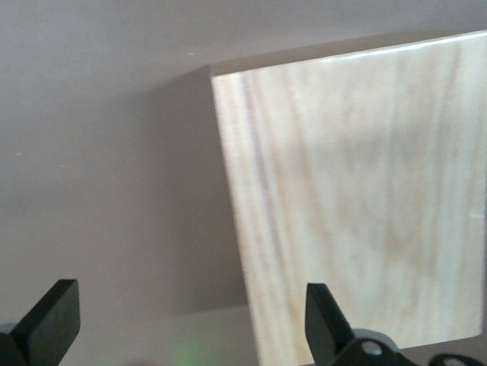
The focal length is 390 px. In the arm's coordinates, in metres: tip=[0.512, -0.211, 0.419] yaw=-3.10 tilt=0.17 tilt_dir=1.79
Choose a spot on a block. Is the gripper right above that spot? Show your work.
Block: pixel (355, 140)
Spot straight below the gripper: (201, 129)
Gap right in the image ≈ 0.149 m
Gap up in the image ≈ 0.024 m (measured parallel to the ground, though from here the point appears below the landing spot)
Image right, in the arm's axes = (cos(yaw), sin(yaw)) = (cos(-3.10), sin(-3.10)) = (-0.999, -0.042)
Image up, in the arm's axes = (-sin(yaw), cos(yaw)) = (0.042, -0.999)
Move = gap right * image right + gap up * image up = 0.149 * (-0.999, -0.042) + 0.024 * (0.042, -0.999) = (-0.148, -0.030) m
Target = tip + move = (0.512, -0.211) + (-0.148, -0.030) = (0.364, -0.241) m
Distance to move = sqrt((-0.148)^2 + (-0.030)^2) = 0.151 m
Lined up (within 0.02 m)? 0.151 >= 0.02, so no
